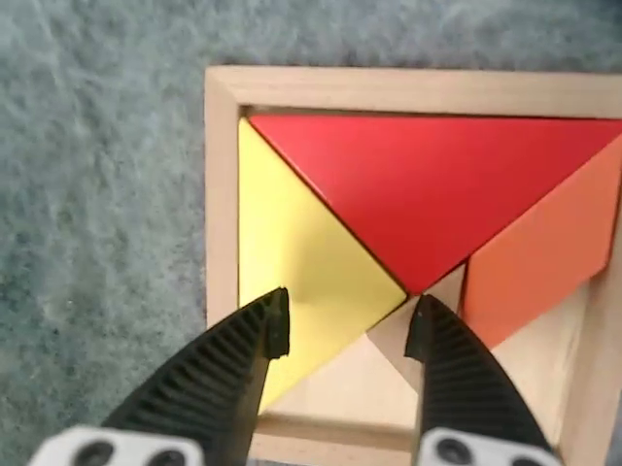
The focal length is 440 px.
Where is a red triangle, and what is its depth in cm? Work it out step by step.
Position in the image: (424, 188)
Opposite edges: (433, 282), (436, 118)
Size in the image = √((436 − 433)² + (282 − 118)²) = 164 px
Actual size ≈ 4.3 cm
Depth = focal length × actual size ÷ size in the image = 440 × 4.3 ÷ 164 = 11.5 cm
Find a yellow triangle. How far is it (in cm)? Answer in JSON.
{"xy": [296, 248], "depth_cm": 12.3}
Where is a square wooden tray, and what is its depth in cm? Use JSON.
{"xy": [573, 344], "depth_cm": 12.5}
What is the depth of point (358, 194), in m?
0.12
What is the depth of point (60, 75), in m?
0.12
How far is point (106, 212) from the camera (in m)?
0.13
